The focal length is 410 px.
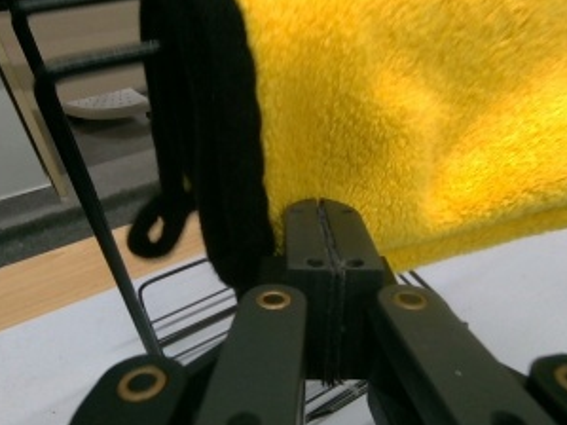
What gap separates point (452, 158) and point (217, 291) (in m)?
0.27

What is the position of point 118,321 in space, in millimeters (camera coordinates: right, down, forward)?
(-137, 91, 339)

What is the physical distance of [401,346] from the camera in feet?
0.20

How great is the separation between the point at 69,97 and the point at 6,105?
18.0 cm

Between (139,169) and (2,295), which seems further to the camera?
(139,169)

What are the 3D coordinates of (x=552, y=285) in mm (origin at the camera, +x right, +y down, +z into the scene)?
(247, 67, 381)

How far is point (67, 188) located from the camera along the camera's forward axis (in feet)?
4.65

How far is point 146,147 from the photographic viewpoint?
1631 mm

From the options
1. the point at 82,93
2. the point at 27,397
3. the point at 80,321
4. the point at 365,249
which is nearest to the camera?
the point at 365,249

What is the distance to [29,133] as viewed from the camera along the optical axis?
1.21 metres

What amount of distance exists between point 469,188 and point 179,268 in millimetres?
296

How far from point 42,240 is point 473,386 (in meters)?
1.42

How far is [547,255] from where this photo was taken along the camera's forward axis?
0.41 metres

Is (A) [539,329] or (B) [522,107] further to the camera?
(A) [539,329]

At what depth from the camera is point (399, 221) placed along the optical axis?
0.435 ft

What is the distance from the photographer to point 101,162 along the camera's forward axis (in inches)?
60.71

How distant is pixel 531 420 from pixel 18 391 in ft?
1.14

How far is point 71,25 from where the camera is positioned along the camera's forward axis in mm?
1130

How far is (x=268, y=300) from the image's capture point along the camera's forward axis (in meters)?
0.07

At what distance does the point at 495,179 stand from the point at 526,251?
330 mm

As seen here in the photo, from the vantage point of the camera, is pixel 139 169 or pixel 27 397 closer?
pixel 27 397

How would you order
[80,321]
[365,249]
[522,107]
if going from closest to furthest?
1. [365,249]
2. [522,107]
3. [80,321]

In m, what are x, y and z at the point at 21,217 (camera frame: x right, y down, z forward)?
(-0.849, 0.015, 1.310)
